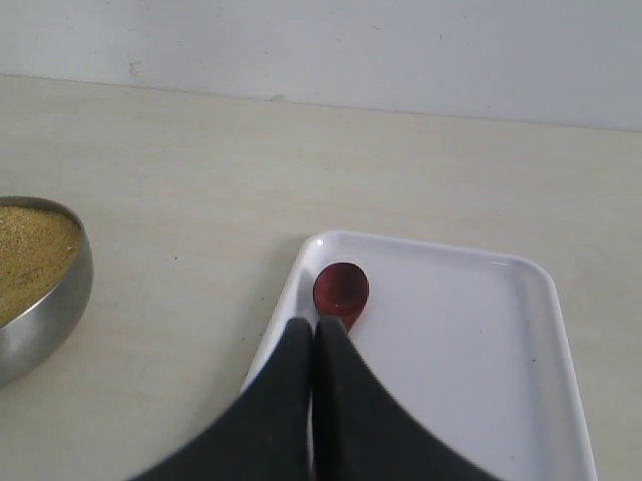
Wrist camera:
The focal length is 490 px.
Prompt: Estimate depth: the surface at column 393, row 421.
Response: About 7.4 cm.

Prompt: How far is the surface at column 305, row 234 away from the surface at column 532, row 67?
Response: 35.6 cm or so.

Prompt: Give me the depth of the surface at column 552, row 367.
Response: The depth is 32.5 cm.

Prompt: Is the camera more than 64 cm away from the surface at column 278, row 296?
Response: No.

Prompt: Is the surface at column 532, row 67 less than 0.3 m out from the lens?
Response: No.

